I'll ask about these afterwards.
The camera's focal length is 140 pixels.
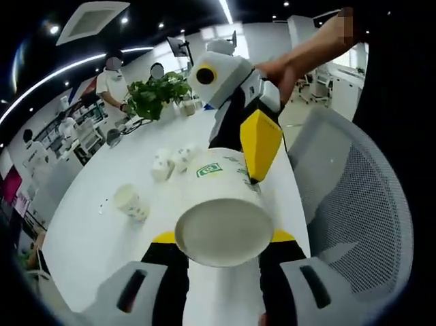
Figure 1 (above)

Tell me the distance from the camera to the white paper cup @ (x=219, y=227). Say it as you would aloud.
Three inches

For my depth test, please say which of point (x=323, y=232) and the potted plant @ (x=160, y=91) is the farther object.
The potted plant @ (x=160, y=91)

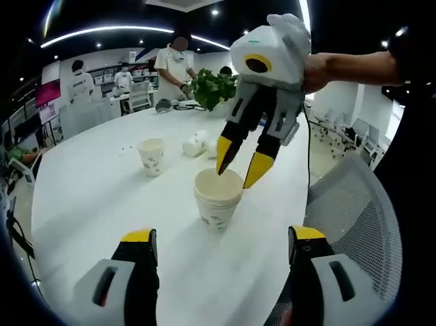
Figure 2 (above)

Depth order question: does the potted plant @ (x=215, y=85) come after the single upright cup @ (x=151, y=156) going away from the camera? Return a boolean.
True

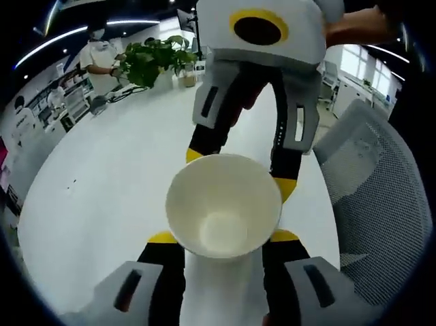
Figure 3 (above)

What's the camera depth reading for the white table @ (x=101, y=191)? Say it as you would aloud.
Nine inches

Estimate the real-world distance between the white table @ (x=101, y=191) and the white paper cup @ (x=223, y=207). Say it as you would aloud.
Eleven inches

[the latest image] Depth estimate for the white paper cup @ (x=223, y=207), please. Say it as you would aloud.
Four inches

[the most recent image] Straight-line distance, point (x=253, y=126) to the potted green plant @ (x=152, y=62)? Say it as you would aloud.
Twenty inches

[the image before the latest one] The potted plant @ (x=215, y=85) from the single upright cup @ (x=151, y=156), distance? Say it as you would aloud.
Twenty-three inches

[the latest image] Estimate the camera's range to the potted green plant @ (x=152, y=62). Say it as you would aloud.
Eighteen inches

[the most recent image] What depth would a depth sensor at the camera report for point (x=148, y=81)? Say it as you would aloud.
Twenty-one inches

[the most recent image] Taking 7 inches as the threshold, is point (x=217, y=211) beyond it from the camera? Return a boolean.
False

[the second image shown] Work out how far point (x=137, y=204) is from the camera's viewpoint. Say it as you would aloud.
Eleven inches

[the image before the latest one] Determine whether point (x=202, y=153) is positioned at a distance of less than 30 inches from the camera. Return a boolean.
True

